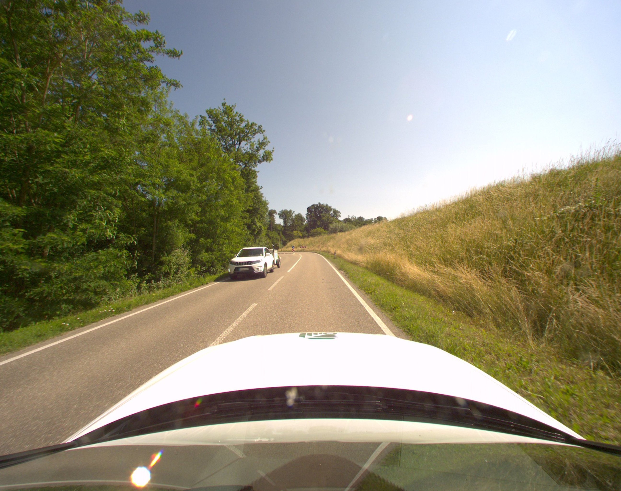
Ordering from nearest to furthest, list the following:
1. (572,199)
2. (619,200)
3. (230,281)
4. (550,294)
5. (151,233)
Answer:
(550,294) → (619,200) → (572,199) → (230,281) → (151,233)

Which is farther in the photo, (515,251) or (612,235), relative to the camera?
(515,251)

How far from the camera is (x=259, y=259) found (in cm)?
1201

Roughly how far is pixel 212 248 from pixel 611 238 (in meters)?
18.5

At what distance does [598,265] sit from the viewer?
387 centimetres

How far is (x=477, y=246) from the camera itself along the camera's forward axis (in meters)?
8.14

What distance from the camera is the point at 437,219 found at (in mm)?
14870

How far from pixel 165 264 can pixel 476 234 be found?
1405cm

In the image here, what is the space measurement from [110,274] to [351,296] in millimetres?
9155

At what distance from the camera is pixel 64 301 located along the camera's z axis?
724cm

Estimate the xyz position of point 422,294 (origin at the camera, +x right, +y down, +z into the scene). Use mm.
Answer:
(3243, 1485, 7024)

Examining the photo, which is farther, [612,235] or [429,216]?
[429,216]

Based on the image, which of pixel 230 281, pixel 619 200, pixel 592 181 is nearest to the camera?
pixel 619 200

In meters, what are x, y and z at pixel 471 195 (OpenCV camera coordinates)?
(8.55, -2.64, 12.64)

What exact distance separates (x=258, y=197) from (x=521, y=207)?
28.8m

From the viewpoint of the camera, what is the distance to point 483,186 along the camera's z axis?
15191mm

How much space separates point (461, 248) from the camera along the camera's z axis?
27.6ft

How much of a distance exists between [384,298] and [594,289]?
138 inches

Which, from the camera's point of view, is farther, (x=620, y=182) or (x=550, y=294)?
(x=620, y=182)

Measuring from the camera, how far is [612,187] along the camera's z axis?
20.0 ft

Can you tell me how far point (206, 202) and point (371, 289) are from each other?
14158mm

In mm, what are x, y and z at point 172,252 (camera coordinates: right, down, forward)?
(-7935, 473, 12958)

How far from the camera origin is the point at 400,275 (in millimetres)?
9337
